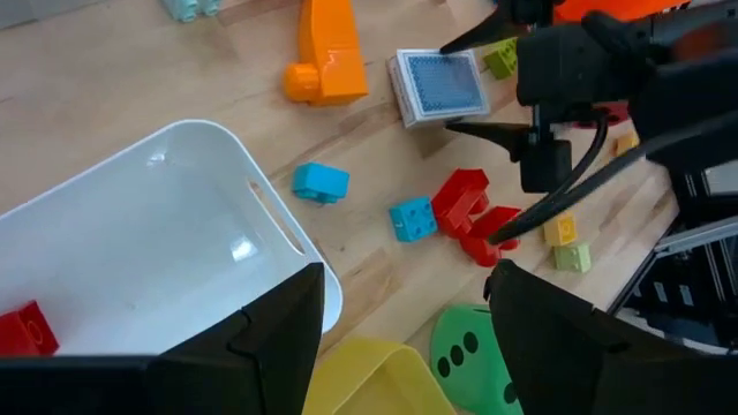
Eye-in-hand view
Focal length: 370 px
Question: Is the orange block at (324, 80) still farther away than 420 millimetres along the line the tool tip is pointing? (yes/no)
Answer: No

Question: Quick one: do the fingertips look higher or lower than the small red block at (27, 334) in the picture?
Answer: The fingertips are higher in the picture.

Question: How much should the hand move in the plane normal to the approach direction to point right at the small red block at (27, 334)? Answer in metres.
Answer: It's 0.187 metres left and 0.069 metres down.

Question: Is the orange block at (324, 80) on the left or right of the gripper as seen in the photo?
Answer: The orange block at (324, 80)? left.

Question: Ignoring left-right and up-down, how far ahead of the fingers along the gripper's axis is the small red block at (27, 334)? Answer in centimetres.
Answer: Approximately 5.9 centimetres.

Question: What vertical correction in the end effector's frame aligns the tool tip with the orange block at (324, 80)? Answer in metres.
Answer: Shift 0.052 metres up.

